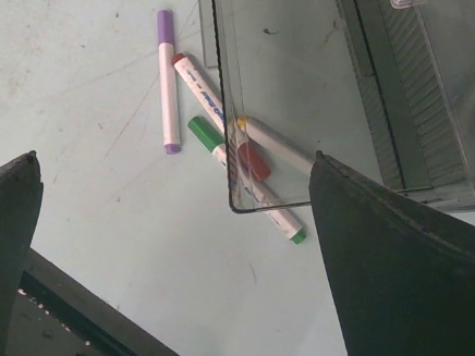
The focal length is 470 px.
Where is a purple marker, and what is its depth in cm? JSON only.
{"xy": [163, 16], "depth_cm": 40.1}
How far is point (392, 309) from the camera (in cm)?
9.2
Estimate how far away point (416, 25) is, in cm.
21.0
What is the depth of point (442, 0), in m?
0.21
